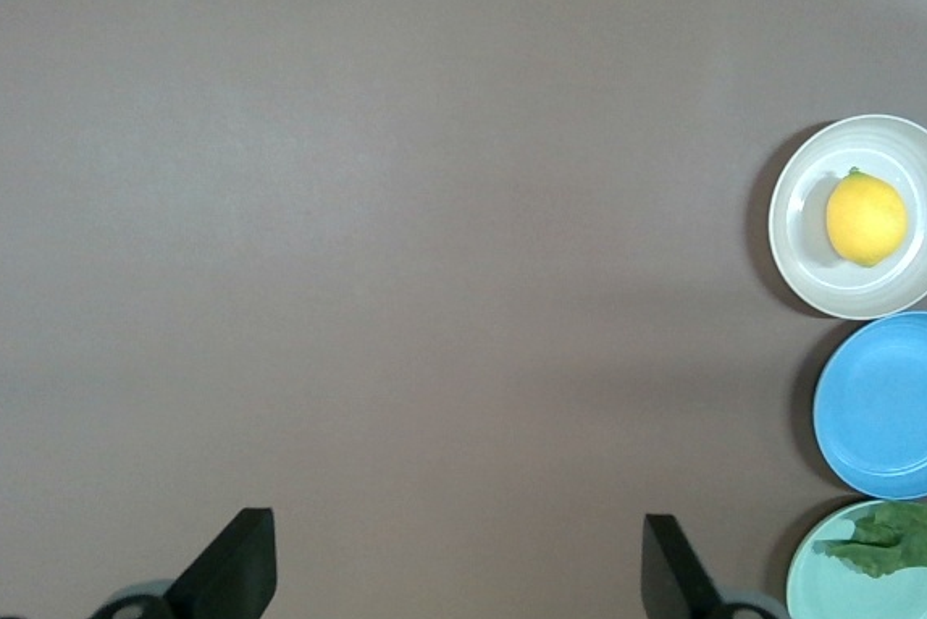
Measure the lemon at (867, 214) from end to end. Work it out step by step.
Actual size ~ 7.3 cm
Endpoints: (846, 257), (884, 182)
Size in pixels = sqrt((884 - 846)**2 + (257 - 182)**2) = 84 px
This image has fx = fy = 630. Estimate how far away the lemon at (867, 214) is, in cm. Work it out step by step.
Distance = focal length * actual size / size in pixels = 630 * 7.3 / 84 = 54.8 cm
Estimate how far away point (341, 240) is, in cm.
60.6
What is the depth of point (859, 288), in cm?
62.5
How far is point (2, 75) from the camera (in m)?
0.571
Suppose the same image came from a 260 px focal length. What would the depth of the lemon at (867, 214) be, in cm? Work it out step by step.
Distance = focal length * actual size / size in pixels = 260 * 7.3 / 84 = 22.6 cm
